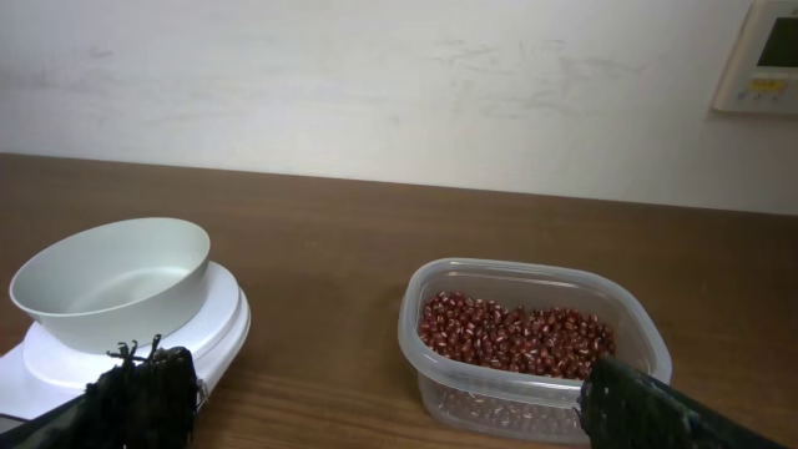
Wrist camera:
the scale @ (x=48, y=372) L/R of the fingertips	left
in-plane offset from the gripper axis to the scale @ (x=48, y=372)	228 mm left and 126 mm down
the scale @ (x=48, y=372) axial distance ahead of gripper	125 mm
